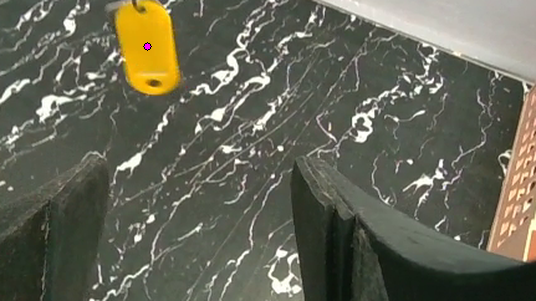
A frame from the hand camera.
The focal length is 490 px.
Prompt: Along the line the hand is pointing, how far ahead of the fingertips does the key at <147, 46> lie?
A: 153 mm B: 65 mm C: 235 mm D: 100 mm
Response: B

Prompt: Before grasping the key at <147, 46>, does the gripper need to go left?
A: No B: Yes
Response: B

